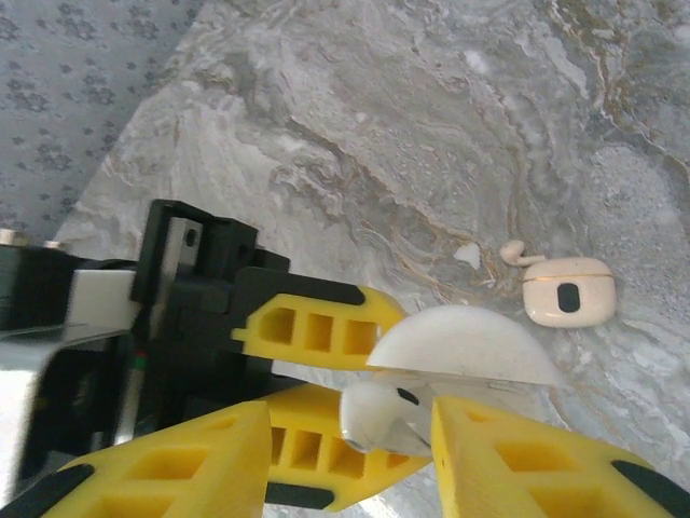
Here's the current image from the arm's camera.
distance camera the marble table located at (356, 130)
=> ~41 centimeters.
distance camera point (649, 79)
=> ~30 centimeters.
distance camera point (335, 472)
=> ~12 centimeters.
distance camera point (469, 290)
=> ~32 centimeters.
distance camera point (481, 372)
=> ~10 centimeters.
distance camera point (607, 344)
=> ~27 centimeters.
